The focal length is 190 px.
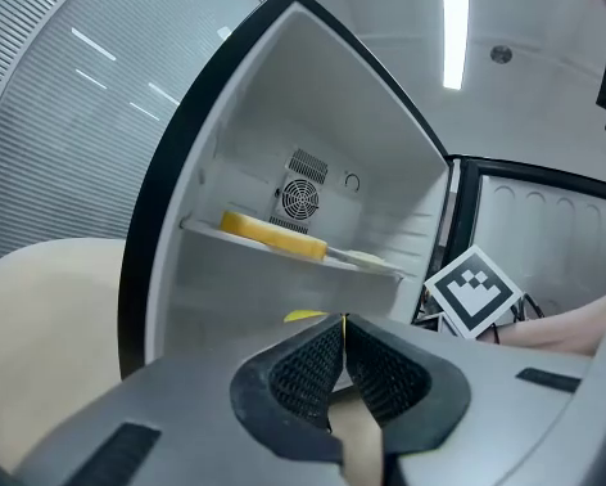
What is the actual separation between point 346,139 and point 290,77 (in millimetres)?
161

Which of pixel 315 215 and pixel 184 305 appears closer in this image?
pixel 184 305

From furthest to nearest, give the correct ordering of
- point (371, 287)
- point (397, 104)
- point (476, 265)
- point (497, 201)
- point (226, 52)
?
point (371, 287) > point (497, 201) > point (397, 104) > point (476, 265) > point (226, 52)

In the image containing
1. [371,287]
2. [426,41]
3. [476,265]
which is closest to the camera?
[476,265]

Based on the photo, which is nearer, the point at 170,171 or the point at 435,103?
the point at 170,171

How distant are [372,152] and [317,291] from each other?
1.067ft

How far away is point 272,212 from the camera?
35.9 centimetres

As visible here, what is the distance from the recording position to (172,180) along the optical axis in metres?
0.117

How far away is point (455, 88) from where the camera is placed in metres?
1.143

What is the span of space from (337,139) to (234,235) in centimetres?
27.6

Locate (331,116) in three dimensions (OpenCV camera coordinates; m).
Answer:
(0.041, -0.204, 0.270)

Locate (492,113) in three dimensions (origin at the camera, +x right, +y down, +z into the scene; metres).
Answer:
(2.558, -1.739, 1.510)

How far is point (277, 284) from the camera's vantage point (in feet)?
1.300

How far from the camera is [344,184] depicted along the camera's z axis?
0.423m

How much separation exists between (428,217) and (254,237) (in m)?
0.304

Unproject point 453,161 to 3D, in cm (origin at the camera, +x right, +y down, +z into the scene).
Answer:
(28.0, -14.9, 27.3)

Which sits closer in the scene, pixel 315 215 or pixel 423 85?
pixel 315 215

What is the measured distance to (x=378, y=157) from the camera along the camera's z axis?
0.355 meters

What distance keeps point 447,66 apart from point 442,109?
1235 mm

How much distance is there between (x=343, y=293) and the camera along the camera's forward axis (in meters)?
0.449

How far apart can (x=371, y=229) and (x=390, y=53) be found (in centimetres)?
250.8

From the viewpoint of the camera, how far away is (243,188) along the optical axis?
1.067 ft

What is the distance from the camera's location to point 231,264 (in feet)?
1.149
